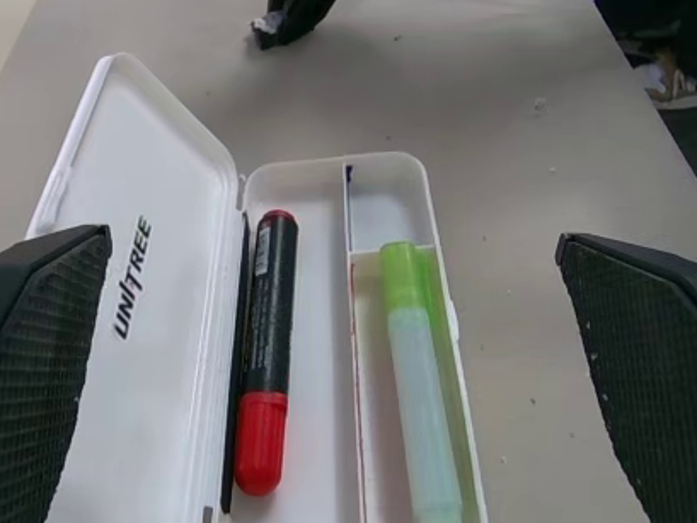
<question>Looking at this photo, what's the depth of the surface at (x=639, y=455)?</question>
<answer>The surface at (x=639, y=455) sits about 8.5 centimetres away.</answer>
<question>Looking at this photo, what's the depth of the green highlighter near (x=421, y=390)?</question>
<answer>The green highlighter near (x=421, y=390) sits about 24.5 centimetres away.</answer>
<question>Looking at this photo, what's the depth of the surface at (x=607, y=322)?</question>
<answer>The surface at (x=607, y=322) sits about 9.2 centimetres away.</answer>
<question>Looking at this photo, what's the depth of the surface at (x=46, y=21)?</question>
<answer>The surface at (x=46, y=21) sits about 46.8 centimetres away.</answer>
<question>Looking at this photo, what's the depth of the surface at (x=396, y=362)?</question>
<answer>The surface at (x=396, y=362) sits about 25.5 centimetres away.</answer>
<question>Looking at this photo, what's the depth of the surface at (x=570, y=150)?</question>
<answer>The surface at (x=570, y=150) sits about 32.7 centimetres away.</answer>
